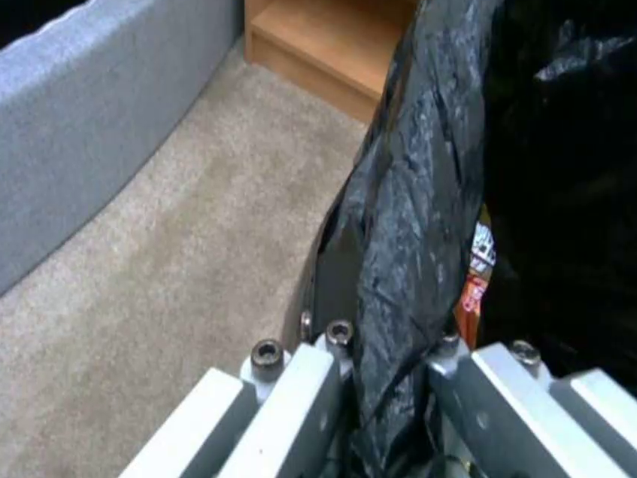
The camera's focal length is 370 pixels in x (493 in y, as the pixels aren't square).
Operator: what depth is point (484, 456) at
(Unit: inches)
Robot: The camera is 3.2 in from point (484, 456).
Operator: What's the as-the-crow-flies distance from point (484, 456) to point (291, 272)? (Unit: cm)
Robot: Close to 45.6 cm.
